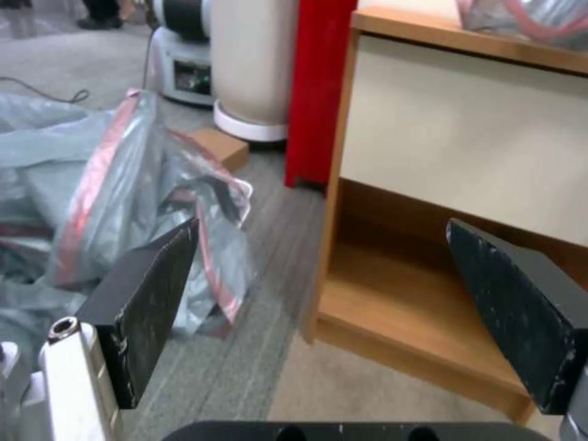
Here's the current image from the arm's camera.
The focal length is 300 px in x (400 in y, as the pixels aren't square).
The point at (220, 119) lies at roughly 114.5 centimeters from the camera.
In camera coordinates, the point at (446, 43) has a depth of 32.4 centimeters.
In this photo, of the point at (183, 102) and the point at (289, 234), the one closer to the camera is the point at (289, 234).
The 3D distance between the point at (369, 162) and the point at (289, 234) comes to 44.6 centimeters.
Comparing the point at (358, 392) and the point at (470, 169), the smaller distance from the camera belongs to the point at (470, 169).
